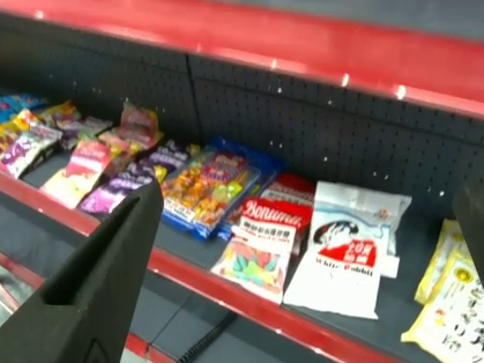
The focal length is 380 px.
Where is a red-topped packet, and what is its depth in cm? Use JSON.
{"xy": [268, 236], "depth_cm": 62.5}
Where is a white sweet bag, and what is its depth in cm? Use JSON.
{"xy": [354, 250], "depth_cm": 59.1}
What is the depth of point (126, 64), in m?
0.836
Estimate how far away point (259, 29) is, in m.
0.285
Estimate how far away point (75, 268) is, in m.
0.090
